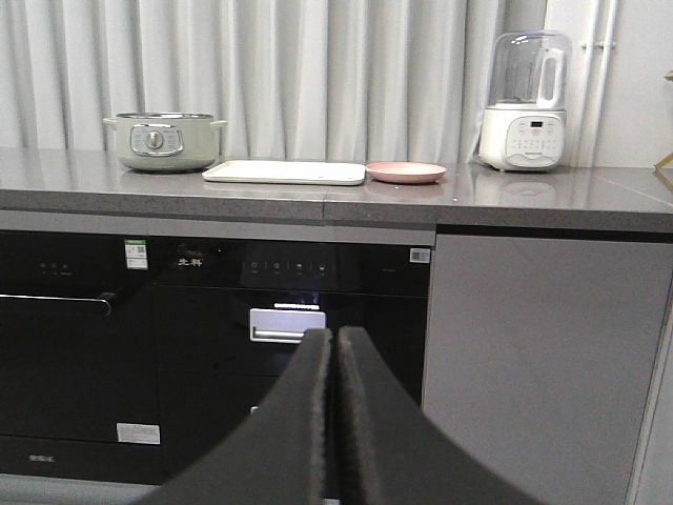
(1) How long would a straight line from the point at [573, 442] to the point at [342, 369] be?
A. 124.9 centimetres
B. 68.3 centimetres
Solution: A
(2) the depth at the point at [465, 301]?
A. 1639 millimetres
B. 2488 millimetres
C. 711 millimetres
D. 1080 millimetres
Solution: D
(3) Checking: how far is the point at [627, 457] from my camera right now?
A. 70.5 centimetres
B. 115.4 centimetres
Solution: B
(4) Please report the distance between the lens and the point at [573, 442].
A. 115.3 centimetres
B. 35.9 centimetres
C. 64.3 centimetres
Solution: A
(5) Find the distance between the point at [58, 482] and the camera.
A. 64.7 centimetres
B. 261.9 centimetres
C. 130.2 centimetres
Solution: C
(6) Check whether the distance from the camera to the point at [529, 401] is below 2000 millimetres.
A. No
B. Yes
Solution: B
